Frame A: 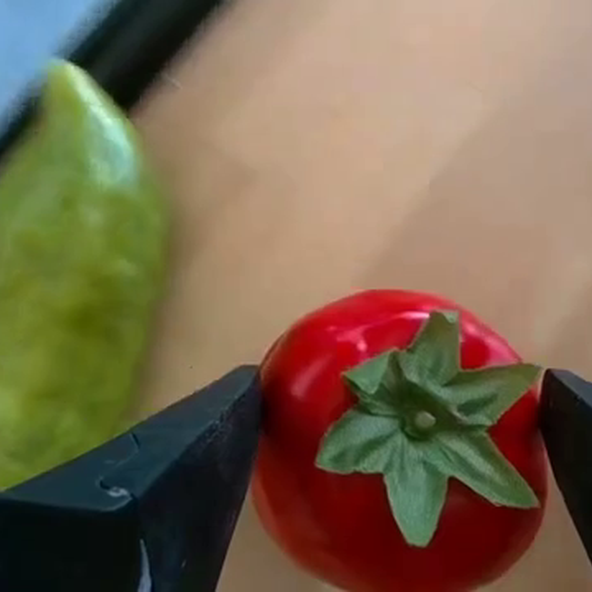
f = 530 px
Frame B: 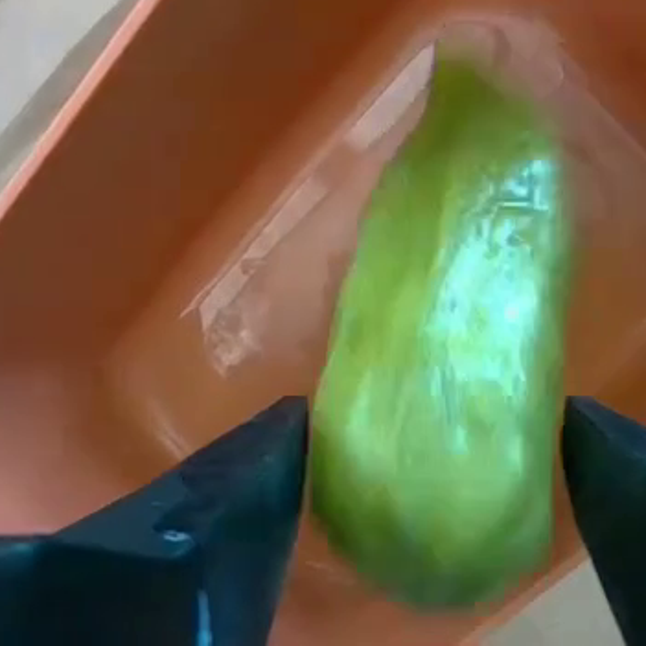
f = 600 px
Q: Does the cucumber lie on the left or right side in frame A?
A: left
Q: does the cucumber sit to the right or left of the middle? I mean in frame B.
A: right
